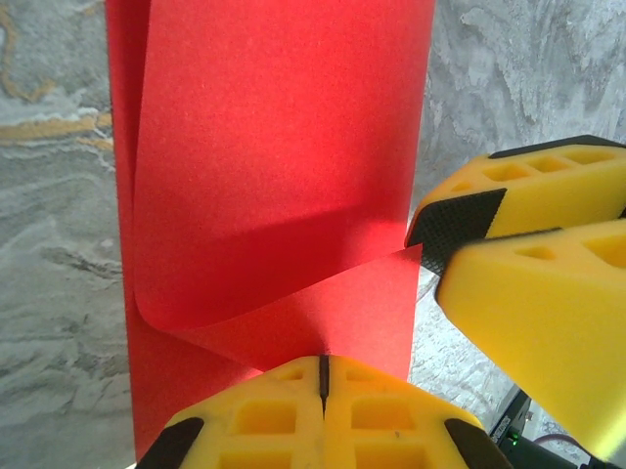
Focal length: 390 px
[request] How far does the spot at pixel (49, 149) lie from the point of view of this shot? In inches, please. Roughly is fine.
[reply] 2 in or so.
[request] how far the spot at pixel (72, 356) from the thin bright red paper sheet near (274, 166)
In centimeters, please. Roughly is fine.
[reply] Estimated: 5 cm.
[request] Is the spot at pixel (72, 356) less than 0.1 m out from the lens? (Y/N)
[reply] Y.
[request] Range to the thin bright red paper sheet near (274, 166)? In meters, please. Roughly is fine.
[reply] The camera is 0.09 m from the thin bright red paper sheet near (274, 166).
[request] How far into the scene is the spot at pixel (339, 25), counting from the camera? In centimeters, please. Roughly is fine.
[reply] Roughly 9 cm.
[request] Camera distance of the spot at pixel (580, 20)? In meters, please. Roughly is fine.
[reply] Around 0.24 m.
